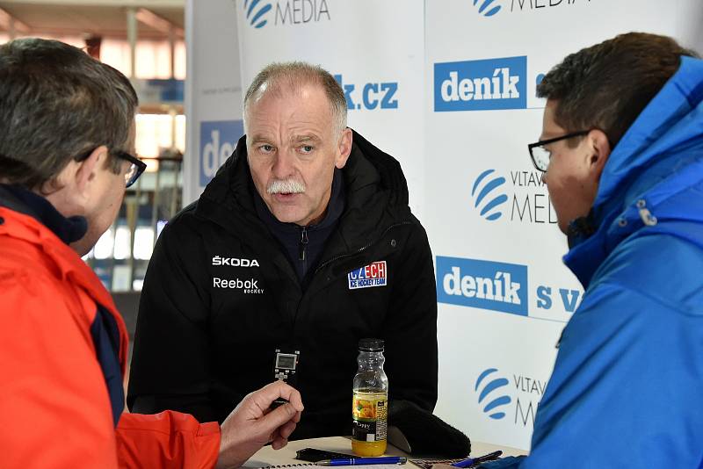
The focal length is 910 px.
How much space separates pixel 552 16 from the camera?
3.11 metres

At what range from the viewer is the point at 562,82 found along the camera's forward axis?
1432 mm

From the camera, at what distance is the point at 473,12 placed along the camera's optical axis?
3.40 m

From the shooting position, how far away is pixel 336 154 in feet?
8.02

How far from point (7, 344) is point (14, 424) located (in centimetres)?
10

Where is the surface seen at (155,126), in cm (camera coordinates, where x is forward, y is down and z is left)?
(988, -116, 212)

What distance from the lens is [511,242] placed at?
3297 mm

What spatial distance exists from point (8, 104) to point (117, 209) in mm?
293

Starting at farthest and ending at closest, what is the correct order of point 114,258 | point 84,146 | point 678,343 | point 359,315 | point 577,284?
point 114,258, point 577,284, point 359,315, point 84,146, point 678,343

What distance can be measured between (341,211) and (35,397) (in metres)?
1.41

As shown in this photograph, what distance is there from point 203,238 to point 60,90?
1105 millimetres

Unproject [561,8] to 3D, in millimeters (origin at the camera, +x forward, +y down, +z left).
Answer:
(3068, -761, -708)

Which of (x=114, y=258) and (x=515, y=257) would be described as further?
(x=114, y=258)

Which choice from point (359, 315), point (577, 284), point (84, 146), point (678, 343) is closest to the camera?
point (678, 343)

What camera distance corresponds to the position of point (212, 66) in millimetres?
4453

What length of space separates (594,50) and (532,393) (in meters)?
2.06

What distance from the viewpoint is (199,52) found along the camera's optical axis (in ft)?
14.8

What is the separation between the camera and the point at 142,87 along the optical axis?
9477 mm

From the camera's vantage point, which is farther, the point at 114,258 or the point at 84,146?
the point at 114,258

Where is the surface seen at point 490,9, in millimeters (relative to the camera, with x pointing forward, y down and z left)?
(3336, -824, -509)

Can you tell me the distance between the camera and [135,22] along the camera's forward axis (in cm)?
962

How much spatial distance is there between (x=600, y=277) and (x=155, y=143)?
9050 millimetres

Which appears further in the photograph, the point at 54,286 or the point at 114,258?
the point at 114,258
